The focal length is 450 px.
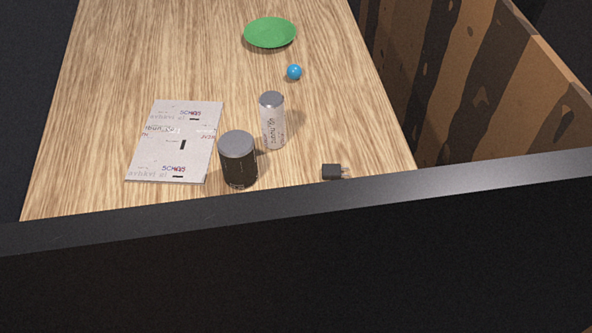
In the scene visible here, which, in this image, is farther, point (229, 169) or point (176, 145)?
point (176, 145)

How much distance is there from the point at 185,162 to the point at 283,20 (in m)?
0.559

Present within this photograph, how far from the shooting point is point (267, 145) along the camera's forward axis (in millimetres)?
992

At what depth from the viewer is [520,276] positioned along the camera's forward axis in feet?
1.160

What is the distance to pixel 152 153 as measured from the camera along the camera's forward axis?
986 millimetres

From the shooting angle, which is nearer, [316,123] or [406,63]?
[316,123]

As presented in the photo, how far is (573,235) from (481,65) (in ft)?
3.079

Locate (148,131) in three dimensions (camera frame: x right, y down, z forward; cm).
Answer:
(-34.1, -8.2, 102.9)

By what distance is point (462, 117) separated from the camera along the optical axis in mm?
1286

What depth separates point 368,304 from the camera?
35.0 cm

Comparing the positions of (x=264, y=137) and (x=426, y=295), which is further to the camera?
(x=264, y=137)

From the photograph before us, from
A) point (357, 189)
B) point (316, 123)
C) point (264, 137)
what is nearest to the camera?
point (357, 189)

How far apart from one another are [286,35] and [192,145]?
0.466 meters

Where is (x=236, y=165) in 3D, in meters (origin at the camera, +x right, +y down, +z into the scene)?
(-0.115, -0.002, 0.868)

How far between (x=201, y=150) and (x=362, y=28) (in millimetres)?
1474

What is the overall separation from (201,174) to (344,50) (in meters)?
0.549

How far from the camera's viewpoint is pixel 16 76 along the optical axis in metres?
2.436

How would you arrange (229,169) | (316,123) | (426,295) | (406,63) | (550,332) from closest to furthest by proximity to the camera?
(426,295) < (550,332) < (229,169) < (316,123) < (406,63)

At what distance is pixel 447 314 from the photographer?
39.8cm

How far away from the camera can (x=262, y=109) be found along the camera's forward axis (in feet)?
2.989

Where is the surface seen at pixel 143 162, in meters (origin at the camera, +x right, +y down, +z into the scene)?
(-0.331, -0.008, 0.969)

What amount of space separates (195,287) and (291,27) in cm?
109.3

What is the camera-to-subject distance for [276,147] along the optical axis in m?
0.992
